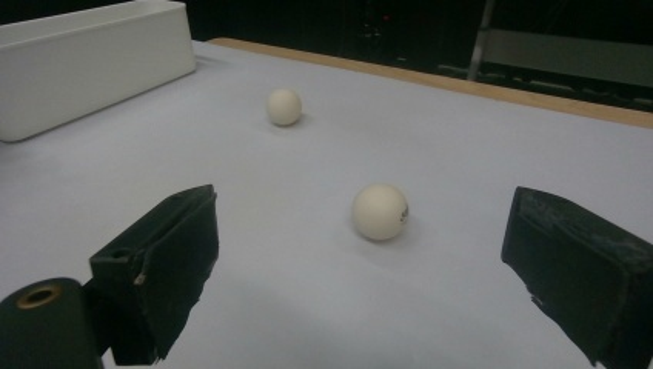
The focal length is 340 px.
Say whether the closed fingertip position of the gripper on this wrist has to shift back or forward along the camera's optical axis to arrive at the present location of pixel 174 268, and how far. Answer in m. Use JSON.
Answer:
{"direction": "back", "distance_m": 0.047}

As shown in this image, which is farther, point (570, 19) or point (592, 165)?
point (570, 19)

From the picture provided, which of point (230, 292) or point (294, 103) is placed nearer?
point (230, 292)

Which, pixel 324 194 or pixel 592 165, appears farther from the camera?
pixel 592 165

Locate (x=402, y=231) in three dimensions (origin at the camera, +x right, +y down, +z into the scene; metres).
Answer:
(0.057, 0.035, 0.250)

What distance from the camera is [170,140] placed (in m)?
0.363

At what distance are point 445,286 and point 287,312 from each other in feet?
0.330

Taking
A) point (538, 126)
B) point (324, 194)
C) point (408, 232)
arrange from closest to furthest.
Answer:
point (408, 232) < point (324, 194) < point (538, 126)

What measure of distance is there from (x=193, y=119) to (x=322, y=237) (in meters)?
0.248

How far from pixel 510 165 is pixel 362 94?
208 mm

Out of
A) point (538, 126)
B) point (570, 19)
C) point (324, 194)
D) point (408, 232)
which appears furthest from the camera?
point (570, 19)

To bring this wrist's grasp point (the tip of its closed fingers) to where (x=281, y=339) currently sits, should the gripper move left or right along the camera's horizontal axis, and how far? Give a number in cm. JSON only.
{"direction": "left", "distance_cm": 3.4}

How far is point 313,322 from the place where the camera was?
7.70 inches

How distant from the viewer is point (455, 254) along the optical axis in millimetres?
232

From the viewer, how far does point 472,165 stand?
31.4cm

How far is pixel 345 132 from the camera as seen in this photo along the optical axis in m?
0.366

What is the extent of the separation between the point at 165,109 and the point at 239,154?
0.512 feet

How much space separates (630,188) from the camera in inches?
11.11

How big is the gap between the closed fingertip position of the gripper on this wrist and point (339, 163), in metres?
0.210

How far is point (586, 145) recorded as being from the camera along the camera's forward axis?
33.6 centimetres

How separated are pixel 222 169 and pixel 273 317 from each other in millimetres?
165

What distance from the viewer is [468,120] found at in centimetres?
38.2

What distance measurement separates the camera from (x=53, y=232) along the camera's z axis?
257 mm

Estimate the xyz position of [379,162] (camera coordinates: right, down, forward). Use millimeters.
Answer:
(51, -21, 321)

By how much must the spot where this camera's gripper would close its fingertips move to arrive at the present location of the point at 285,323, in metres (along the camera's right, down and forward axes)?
(-0.032, 0.075, 0.083)

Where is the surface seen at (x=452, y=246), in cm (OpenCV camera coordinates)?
(9.0, 4.5, 23.8)

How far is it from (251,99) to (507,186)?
31.8 centimetres
